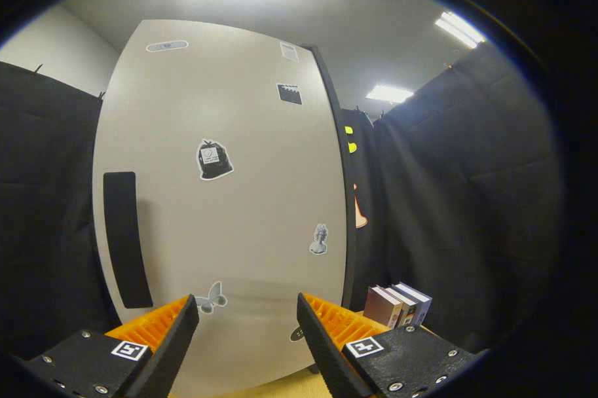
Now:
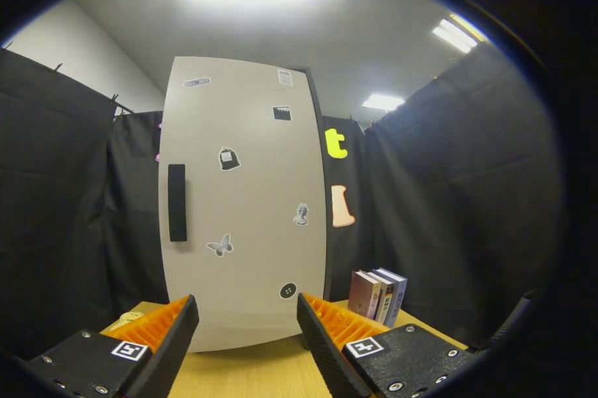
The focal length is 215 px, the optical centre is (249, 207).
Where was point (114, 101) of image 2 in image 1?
[100, 100]
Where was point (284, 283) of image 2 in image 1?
[289, 328]
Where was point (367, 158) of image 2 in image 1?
[378, 153]
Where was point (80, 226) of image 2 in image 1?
[67, 237]
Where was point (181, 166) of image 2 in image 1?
[126, 181]
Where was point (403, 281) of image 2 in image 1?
[427, 301]
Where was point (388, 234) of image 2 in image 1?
[403, 236]
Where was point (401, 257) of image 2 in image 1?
[417, 262]
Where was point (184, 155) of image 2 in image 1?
[133, 162]
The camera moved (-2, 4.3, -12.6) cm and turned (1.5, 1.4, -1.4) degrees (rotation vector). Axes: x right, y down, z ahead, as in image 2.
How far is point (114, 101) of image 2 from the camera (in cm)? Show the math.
Same point in image 1: (100, 100)
Lens distortion: too large to triangulate
Depth by eye ≈ 106.1 cm
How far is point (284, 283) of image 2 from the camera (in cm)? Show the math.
Same point in image 1: (289, 328)
Lens distortion: too large to triangulate
Depth by eye ≈ 38.5 cm
